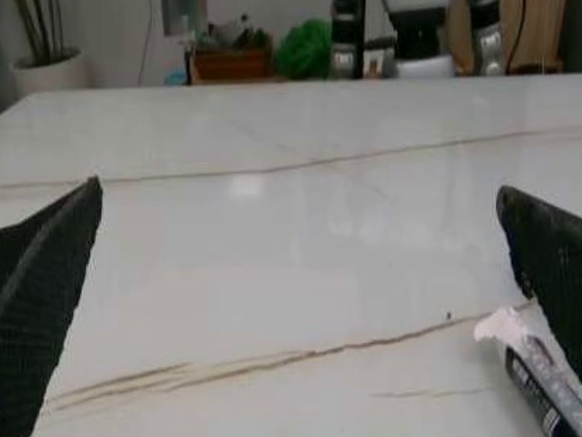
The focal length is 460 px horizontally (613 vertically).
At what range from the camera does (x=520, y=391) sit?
0.36m

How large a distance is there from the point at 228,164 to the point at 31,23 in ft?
7.40

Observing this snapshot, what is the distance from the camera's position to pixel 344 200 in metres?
0.58

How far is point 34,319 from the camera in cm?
8.1

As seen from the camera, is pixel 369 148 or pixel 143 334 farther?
pixel 369 148

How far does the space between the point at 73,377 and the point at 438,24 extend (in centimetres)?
84.6

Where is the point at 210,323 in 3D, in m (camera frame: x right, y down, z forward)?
(-0.076, 0.073, 0.426)

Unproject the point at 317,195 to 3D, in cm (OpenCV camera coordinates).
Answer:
(3.3, -2.4, 59.1)

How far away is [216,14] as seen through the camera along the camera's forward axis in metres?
2.47

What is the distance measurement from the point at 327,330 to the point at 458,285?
0.451 feet

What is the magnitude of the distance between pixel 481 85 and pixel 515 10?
150.8cm

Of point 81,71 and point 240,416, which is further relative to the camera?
point 81,71

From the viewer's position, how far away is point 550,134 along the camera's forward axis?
69.3 cm

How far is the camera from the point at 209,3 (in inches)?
96.32

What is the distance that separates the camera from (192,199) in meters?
0.59

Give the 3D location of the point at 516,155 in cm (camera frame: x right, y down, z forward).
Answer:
(30.7, -6.6, 64.8)

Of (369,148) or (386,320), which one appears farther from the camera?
(369,148)

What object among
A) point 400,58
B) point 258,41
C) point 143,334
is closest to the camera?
point 143,334

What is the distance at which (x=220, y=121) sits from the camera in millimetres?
785

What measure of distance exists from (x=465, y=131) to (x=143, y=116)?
1.826ft

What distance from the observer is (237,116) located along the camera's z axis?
2.636 feet

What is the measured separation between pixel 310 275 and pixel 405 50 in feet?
2.07

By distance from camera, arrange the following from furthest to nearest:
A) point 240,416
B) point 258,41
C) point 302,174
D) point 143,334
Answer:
point 258,41 > point 302,174 > point 143,334 > point 240,416
